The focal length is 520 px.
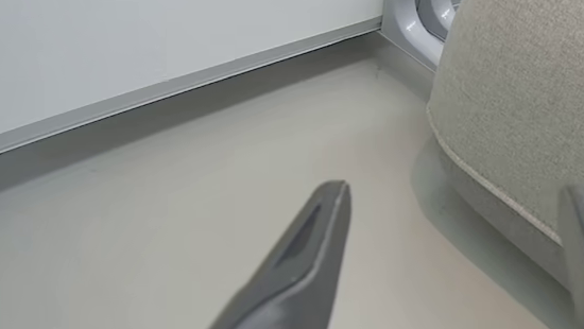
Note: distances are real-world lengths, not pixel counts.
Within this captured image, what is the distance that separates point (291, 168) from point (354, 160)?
73mm

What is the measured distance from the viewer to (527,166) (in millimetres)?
384

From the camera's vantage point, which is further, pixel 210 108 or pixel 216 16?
pixel 210 108

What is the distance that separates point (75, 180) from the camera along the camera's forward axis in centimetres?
58.8

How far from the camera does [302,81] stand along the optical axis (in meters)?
0.72

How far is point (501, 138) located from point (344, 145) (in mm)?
258

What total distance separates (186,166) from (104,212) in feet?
0.30

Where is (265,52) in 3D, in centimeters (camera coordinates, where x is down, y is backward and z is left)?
(-12.9, -62.5, 2.7)

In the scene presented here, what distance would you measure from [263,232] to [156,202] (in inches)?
4.42

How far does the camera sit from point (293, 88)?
27.83 inches

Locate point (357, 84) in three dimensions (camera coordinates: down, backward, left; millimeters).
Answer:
(-111, -718, -90)

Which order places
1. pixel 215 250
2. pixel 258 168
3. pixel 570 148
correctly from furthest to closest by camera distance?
1. pixel 258 168
2. pixel 215 250
3. pixel 570 148

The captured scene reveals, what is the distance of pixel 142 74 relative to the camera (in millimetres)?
560

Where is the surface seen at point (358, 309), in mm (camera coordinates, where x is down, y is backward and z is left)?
(134, -478, -61)

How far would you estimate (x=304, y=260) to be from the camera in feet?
0.28

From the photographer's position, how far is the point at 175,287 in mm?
500

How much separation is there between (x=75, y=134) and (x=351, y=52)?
36.6 cm

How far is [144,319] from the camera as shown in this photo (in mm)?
477

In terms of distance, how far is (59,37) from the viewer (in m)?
0.49

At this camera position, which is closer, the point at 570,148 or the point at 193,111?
the point at 570,148

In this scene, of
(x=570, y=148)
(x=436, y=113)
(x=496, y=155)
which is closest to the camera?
(x=570, y=148)

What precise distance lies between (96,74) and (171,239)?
16.5 centimetres

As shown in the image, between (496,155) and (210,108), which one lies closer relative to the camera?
(496,155)
